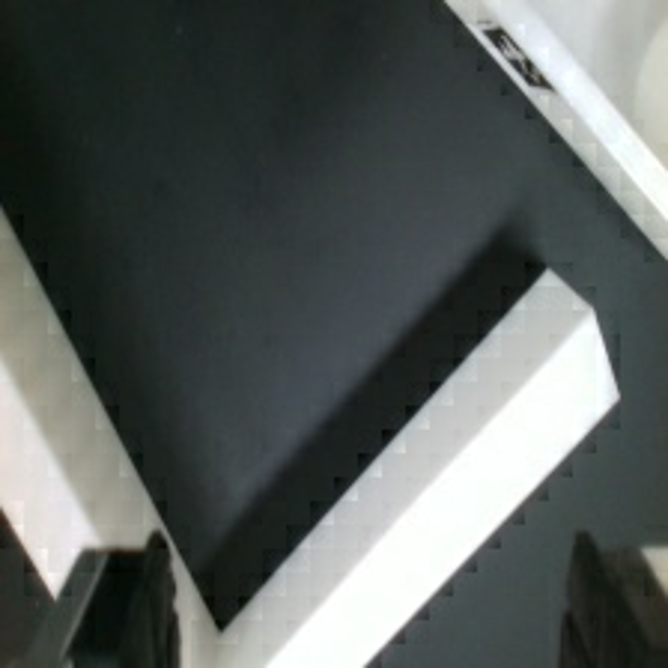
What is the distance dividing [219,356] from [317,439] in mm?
40

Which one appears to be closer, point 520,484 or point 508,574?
point 520,484

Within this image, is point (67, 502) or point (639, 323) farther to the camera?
point (639, 323)

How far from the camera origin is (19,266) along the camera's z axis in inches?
6.13

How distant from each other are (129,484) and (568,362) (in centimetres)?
15.0

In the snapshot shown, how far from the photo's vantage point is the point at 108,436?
0.548 ft

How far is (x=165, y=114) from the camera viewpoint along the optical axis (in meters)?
0.154

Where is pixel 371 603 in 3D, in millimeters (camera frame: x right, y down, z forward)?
(11, 53, 160)

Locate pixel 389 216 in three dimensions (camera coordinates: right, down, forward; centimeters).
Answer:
(1.8, -2.2, 16.4)

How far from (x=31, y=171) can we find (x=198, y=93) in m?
0.057

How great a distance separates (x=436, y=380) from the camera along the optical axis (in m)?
0.174

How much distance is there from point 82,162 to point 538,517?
0.180 m

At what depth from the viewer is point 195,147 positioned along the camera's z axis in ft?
0.514

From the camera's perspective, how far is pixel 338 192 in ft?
0.530

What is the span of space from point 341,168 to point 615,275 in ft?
0.332

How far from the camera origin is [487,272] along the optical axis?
0.168 meters

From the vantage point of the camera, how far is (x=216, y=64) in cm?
15.3

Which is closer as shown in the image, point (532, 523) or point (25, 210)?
point (25, 210)

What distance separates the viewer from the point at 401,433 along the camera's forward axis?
17.5 cm

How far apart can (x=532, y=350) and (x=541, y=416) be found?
1.2 centimetres

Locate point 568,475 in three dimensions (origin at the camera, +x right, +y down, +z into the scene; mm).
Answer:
(89, 32, 183)
